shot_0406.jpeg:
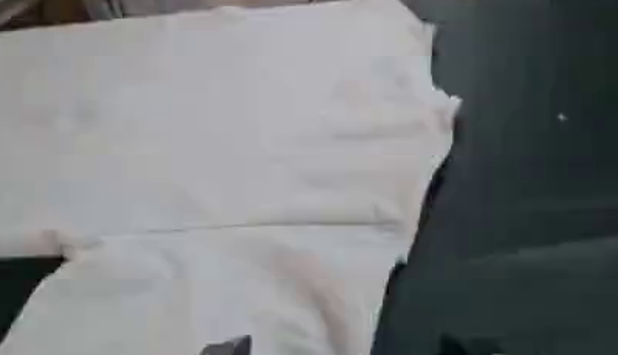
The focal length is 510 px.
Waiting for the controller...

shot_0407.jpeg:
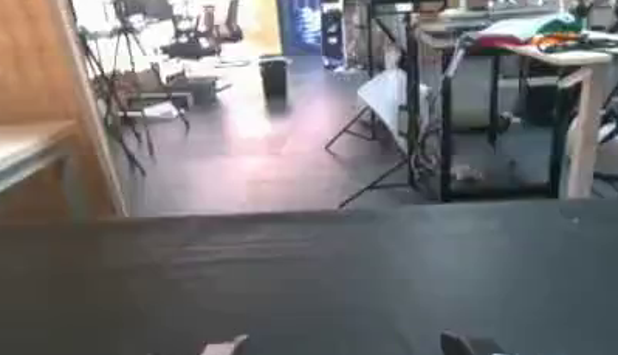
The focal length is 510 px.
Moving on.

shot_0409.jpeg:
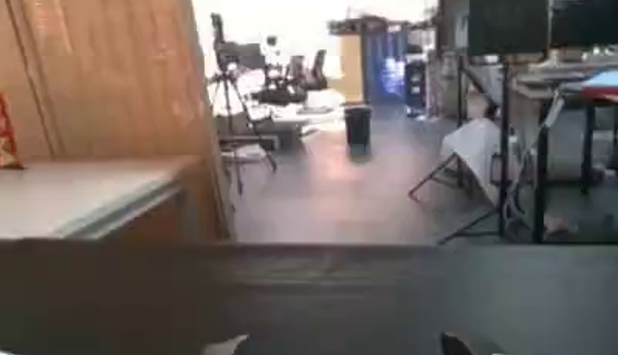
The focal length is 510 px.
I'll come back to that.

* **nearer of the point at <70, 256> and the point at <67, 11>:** The point at <70, 256>.
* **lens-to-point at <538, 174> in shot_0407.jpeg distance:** 283.7cm.
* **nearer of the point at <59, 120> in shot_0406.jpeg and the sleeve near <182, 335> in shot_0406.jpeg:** The sleeve near <182, 335> in shot_0406.jpeg.
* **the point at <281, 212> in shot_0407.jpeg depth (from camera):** 59.8cm.
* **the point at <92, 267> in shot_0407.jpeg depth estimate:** 52.6cm.
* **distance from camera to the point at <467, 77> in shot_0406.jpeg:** 43.8cm.
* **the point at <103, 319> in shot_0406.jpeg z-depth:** 26.1cm.
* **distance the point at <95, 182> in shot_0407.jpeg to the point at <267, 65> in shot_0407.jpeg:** 443.4cm.
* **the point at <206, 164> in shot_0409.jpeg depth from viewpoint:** 128.4cm.
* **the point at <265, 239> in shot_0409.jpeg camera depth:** 303.3cm.
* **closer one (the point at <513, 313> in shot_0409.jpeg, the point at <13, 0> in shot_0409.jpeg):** The point at <513, 313> in shot_0409.jpeg.
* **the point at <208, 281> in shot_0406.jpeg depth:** 27.5cm.
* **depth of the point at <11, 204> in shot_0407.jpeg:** 115.5cm.
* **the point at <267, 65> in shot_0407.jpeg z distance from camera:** 546.2cm.
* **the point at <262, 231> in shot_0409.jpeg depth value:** 315.9cm.
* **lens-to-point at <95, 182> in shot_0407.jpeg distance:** 118.7cm.
